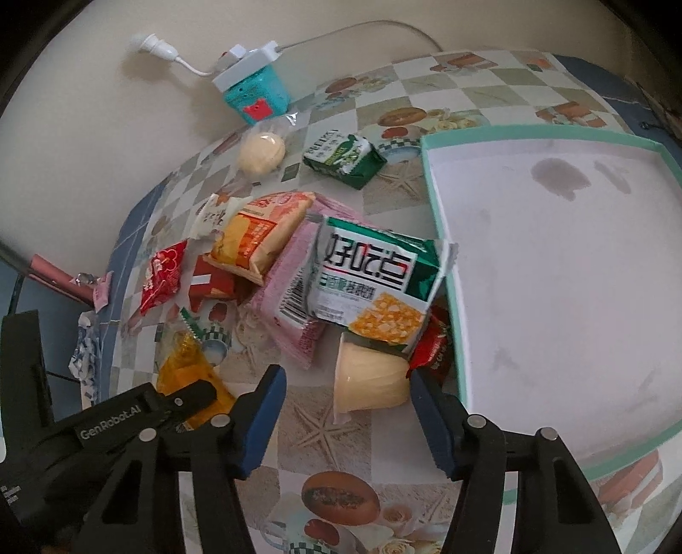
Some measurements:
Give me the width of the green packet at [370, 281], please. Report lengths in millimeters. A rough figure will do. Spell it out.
Sixty-four millimetres.

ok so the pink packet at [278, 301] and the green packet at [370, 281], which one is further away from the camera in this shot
The pink packet.

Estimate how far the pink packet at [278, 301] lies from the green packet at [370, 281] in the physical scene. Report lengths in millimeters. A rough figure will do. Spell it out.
Sixty-three millimetres.

